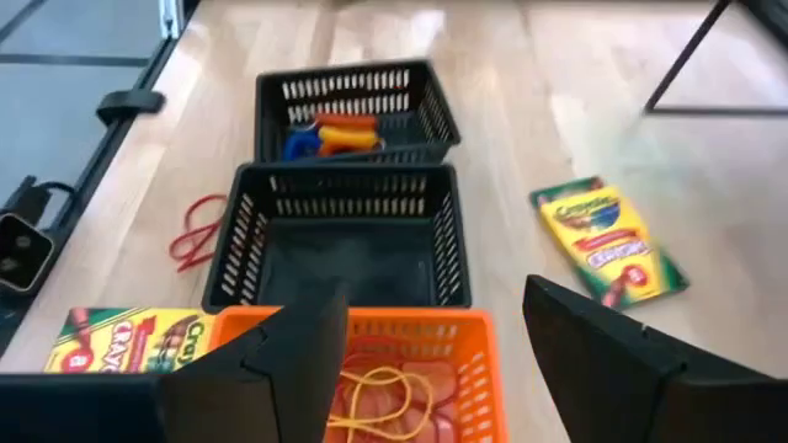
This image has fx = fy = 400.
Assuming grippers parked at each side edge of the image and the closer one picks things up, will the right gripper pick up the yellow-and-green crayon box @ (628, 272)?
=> yes
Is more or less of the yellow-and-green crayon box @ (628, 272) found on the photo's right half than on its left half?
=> more
